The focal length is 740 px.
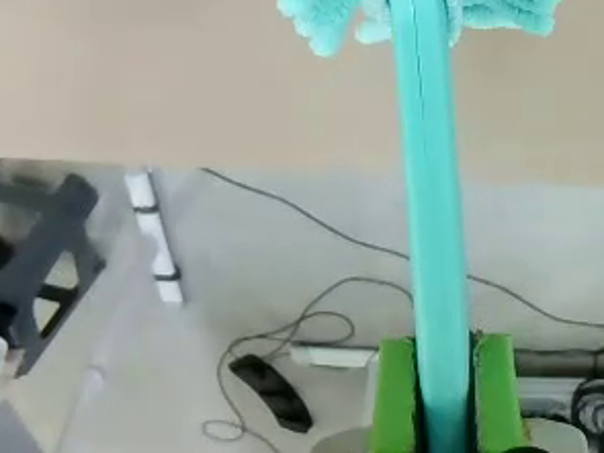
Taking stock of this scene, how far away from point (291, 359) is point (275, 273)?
1.126ft

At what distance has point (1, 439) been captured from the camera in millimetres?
2839

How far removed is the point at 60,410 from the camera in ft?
8.442

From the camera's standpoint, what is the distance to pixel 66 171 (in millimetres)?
1798

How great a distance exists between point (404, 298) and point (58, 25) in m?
1.502

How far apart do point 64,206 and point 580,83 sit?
1.503m

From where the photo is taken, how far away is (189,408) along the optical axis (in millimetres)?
2381

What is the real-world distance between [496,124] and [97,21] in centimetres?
26.6

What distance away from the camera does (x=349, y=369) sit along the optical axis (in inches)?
82.47

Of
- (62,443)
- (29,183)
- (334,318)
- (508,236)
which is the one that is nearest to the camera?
(62,443)

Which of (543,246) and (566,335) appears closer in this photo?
(543,246)

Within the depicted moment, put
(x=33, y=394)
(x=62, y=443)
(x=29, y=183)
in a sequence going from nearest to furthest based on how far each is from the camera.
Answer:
(x=62, y=443)
(x=29, y=183)
(x=33, y=394)

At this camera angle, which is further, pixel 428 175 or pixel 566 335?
pixel 566 335

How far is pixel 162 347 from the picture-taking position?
2185mm

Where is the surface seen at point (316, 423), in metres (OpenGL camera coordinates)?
(0.036, -0.625, -2.307)

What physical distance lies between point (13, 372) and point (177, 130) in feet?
4.193

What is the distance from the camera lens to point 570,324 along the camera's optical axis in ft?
6.001

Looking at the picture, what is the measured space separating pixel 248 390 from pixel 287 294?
478mm

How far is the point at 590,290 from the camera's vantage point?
1737mm

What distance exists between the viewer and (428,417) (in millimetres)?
126

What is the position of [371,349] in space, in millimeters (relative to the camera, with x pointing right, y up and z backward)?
(186, -337, -2002)

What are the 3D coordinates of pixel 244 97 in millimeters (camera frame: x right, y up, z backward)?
(-38, 83, -475)

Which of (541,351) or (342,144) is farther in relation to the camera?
(541,351)
